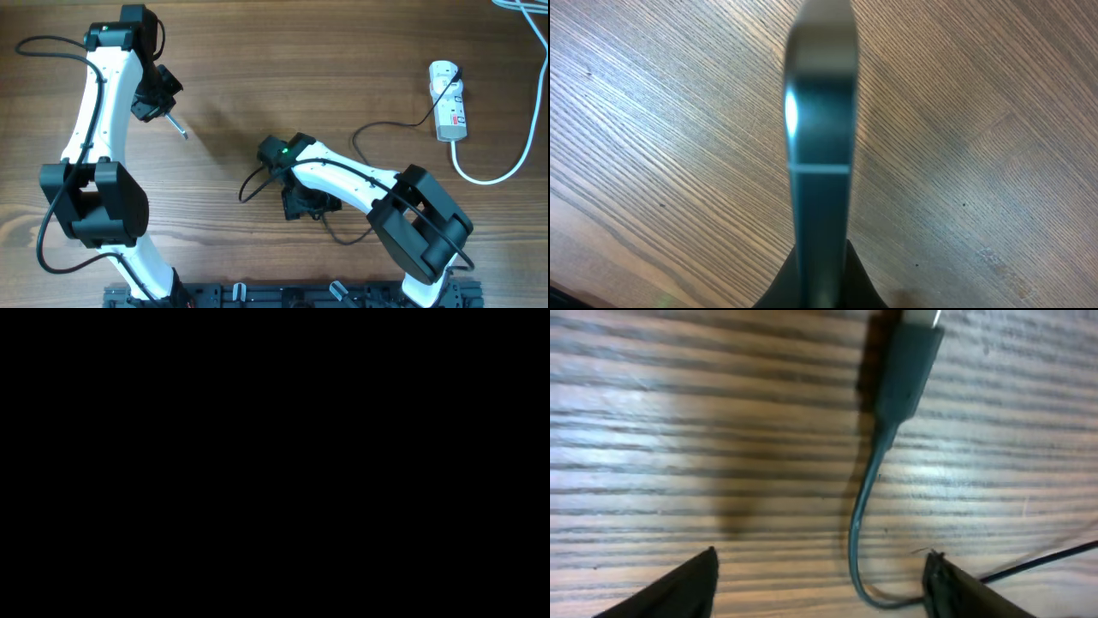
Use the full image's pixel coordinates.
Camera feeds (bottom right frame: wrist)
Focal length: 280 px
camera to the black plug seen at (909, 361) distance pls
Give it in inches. 2.6
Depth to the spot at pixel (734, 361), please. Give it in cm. 6.5
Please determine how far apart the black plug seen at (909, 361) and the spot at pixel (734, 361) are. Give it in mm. 42
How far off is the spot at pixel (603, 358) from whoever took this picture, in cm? 6.0
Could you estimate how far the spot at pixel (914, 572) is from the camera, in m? 0.143
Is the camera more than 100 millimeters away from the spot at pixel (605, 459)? No
